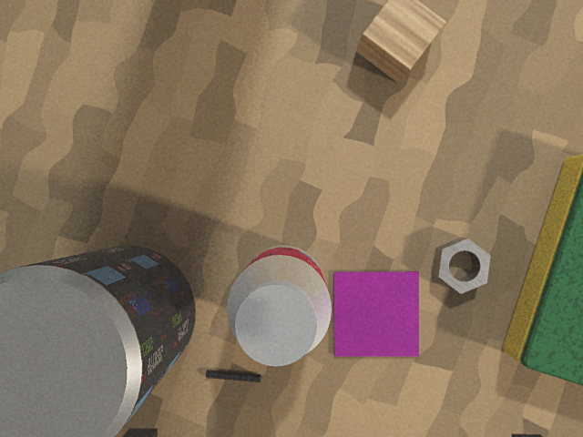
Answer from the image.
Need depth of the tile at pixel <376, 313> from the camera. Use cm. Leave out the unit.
29.7
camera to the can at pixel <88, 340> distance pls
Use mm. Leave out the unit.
191
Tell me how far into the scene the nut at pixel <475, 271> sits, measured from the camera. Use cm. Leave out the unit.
29.0
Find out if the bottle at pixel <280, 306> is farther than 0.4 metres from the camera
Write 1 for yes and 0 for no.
0
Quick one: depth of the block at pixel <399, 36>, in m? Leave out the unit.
0.267
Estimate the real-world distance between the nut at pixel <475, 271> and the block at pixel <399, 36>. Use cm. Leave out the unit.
12.9
